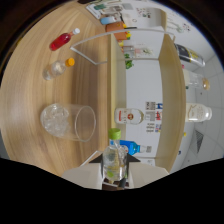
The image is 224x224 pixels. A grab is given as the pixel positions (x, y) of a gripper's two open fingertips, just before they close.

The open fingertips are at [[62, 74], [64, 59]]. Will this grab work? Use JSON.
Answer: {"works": true}

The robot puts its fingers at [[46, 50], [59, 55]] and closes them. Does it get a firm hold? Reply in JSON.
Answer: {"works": false, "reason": "misses"}

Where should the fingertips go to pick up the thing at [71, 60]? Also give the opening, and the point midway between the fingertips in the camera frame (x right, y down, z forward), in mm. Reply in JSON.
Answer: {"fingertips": [[56, 64], [67, 67]], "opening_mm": 37, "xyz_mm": [-108, -101, 146]}

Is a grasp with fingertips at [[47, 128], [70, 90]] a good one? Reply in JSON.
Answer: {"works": false, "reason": "slips"}

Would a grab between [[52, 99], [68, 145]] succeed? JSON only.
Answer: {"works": false, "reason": "slips"}

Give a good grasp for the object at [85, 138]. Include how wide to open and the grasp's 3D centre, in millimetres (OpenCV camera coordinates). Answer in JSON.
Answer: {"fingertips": [[71, 144], [76, 100]], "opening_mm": 85, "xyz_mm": [-70, 18, 147]}

